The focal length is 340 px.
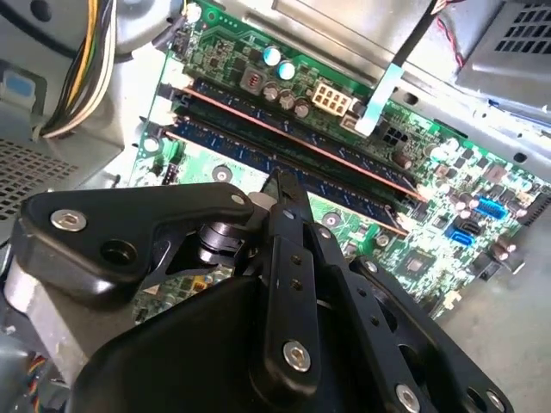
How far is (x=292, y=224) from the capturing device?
0.113 metres

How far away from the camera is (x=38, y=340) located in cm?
7.1

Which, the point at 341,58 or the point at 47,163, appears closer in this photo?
the point at 47,163

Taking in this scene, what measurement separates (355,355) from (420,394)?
0.56 inches

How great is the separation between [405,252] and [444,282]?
0.044 metres

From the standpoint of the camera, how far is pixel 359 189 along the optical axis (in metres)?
0.204

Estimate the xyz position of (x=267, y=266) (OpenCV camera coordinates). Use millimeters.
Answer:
(-2, 16, 88)

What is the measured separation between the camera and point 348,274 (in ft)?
0.318

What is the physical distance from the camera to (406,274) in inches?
9.48

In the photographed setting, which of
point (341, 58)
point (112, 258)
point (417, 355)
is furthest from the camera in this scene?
point (341, 58)

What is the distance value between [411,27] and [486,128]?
0.079 meters

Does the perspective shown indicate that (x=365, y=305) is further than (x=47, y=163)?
No

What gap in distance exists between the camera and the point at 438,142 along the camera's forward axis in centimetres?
19.7

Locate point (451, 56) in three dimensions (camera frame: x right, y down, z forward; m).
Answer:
(0.100, -0.085, 0.190)

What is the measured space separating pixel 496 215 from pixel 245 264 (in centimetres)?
18.6

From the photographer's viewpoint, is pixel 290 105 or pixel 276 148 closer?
pixel 290 105

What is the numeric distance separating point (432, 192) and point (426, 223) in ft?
0.075

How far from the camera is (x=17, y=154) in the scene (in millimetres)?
155

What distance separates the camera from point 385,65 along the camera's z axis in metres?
0.191

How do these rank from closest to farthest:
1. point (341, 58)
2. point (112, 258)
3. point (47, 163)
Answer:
point (112, 258) → point (47, 163) → point (341, 58)

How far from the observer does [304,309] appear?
0.075 meters

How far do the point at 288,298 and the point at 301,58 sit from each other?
0.138 metres

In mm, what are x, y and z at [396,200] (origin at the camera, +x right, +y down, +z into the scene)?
(75, -4, 208)
